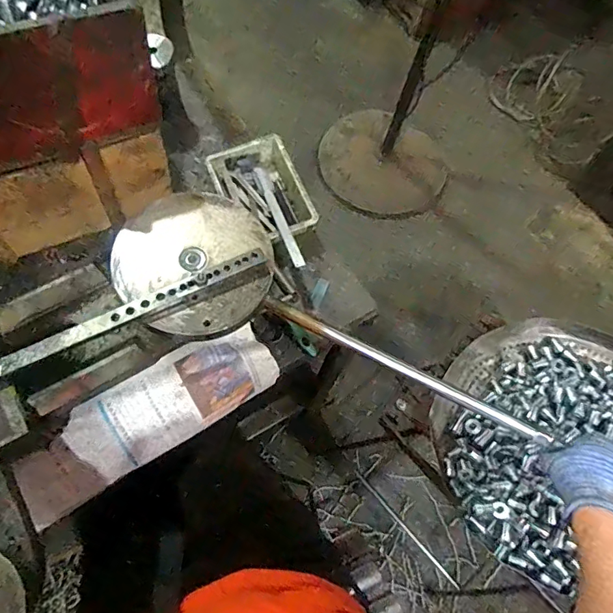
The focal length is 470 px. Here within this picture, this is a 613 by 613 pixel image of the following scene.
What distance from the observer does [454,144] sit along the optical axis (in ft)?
6.87

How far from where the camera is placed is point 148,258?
1.799ft

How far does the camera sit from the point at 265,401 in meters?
1.17

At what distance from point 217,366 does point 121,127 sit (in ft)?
1.04

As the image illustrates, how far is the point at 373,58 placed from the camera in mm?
2085

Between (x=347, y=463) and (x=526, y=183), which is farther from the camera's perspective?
(x=526, y=183)

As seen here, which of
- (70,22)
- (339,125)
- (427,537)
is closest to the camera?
(70,22)

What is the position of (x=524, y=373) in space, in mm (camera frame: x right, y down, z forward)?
(333, 106, 746)

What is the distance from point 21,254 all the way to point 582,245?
5.842 feet

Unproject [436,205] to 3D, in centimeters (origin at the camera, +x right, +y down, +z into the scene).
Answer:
(45.7, -35.1, 175.5)

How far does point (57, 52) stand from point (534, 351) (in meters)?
0.75

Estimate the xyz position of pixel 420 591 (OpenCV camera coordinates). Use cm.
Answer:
(29.6, 74.9, 118.9)

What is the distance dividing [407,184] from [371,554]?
1256mm

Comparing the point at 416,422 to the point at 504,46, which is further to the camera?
the point at 504,46

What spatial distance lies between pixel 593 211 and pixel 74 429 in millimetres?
1876

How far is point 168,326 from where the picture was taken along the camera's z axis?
518 millimetres

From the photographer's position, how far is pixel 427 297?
5.204 ft

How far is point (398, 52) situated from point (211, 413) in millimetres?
1958

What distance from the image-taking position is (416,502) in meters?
1.30

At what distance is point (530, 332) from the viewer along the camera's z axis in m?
0.78

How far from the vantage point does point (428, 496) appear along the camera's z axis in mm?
1303

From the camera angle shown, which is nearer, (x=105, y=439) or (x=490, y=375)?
(x=105, y=439)

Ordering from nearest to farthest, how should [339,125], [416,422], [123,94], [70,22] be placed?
[70,22]
[123,94]
[416,422]
[339,125]
